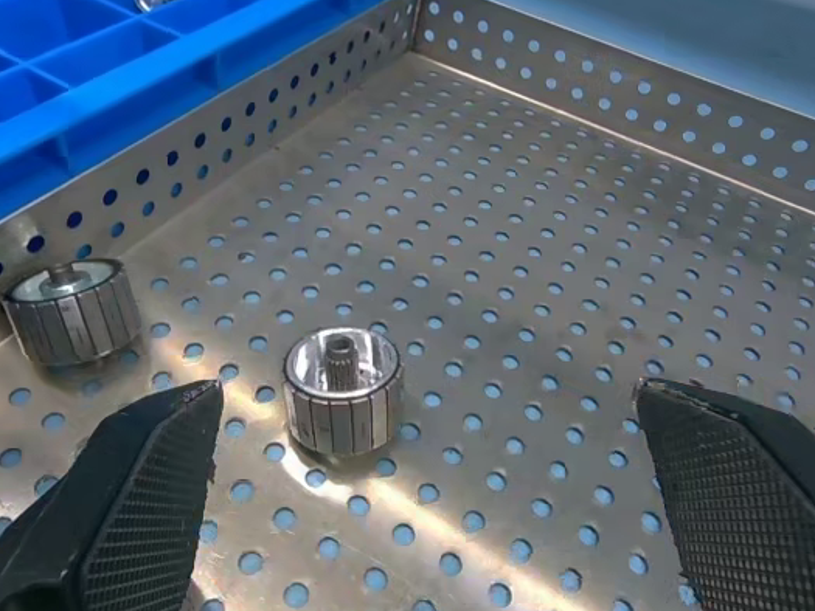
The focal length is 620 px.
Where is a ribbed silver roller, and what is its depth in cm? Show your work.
Pixel: (72, 310)
Endpoints: (15, 332), (130, 295)
Span in pixels = √((130 - 15)² + (332 - 295)²) = 121 px
Actual span ≈ 3.8 cm
Distance from the camera = focal length × actual span / span in pixels = 620 × 3.8 / 121 = 19.5 cm
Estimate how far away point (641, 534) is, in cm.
19.6
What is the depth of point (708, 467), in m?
0.082
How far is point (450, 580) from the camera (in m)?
0.181
